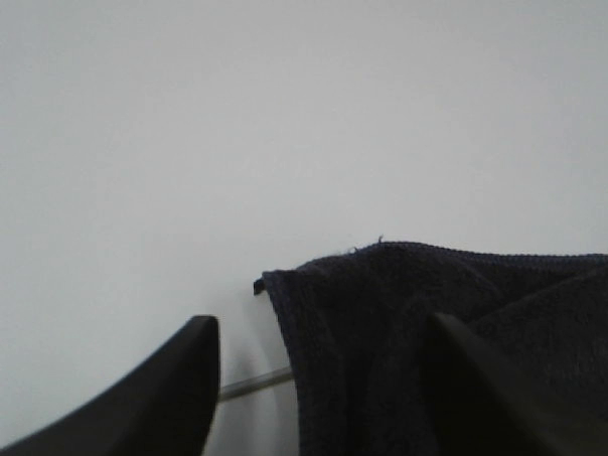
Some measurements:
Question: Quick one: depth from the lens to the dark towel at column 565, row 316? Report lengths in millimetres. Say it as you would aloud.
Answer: one hundred eighty millimetres

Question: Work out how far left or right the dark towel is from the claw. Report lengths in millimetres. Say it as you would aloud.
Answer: eighty-nine millimetres right

